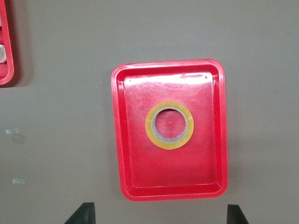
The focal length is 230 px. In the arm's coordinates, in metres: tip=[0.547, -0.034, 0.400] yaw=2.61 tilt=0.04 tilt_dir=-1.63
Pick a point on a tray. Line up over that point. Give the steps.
Tray: at (166, 182)
Going straight down, the gripper lands at: (174, 140)
Offset right in the image ≈ -0.025 m
Offset up in the image ≈ -0.114 m
Image right, in the arm's axes = (cos(yaw), sin(yaw)) = (cos(2.61), sin(2.61)) = (-0.862, 0.507)
Image up, in the arm's axes = (-sin(yaw), cos(yaw)) = (-0.507, -0.862)
Move = offset right × image right + offset up × image up = -0.025 × (-0.862, 0.507) + (-0.114) × (-0.507, -0.862) = (0.079, 0.086) m
Target = tip + move = (0.547, -0.034) + (0.079, 0.086) = (0.626, 0.052) m
Length of the move = √(0.079² + 0.086²) = 0.117 m
Lined up before moving (within 0.02 m)? 0.117 ≥ 0.02, so no
